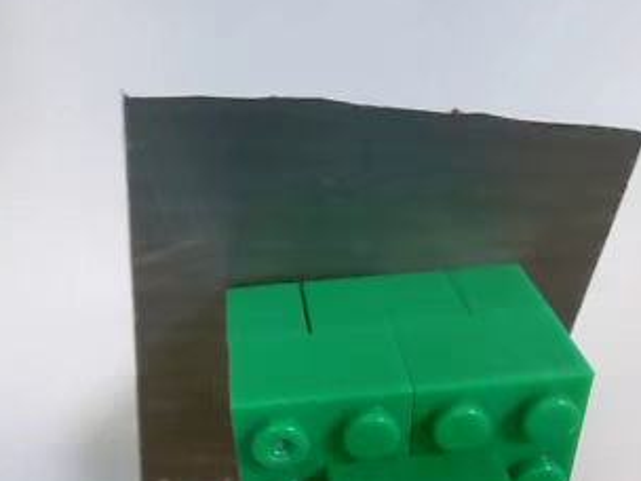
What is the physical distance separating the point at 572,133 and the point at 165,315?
42mm

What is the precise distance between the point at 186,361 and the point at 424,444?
29 mm

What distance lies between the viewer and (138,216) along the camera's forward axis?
75mm

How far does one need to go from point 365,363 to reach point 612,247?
0.107ft

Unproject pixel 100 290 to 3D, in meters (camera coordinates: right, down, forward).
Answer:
(-0.022, 0.005, 0.077)

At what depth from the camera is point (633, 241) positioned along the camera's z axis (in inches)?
3.31

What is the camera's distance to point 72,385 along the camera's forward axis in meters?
0.082

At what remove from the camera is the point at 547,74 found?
0.075 metres

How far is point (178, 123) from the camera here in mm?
72

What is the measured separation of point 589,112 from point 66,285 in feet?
0.168

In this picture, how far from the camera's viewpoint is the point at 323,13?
70 mm

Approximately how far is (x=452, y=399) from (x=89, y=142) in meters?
0.038

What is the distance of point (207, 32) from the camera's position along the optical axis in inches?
2.73

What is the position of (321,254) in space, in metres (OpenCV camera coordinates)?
(0.000, 0.001, 0.079)

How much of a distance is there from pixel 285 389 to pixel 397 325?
0.54 inches

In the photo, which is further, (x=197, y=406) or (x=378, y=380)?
(x=197, y=406)

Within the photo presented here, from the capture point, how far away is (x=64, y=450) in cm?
8.5

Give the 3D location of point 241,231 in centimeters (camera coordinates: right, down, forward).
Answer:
(-0.8, -0.1, 7.6)

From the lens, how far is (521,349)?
0.068 meters
